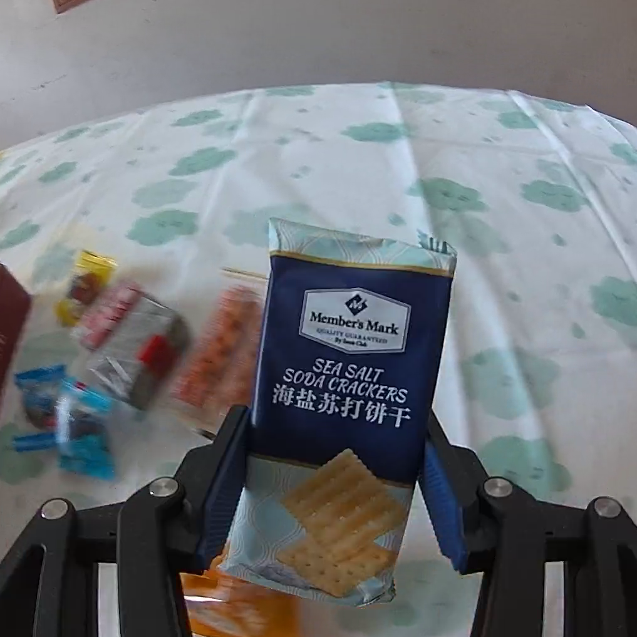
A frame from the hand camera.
distance camera the orange packet at x=230, y=611
Measure in cm. Leave out the unit.

11.7

For a 2.2 cm opening, is the cracker pack at x=355, y=316 narrow enough? Reply YES or NO.

NO.

Straight-line distance, the cracker pack at x=355, y=316 to the orange packet at x=230, y=611, in cm? Leave out the unit.

12.9

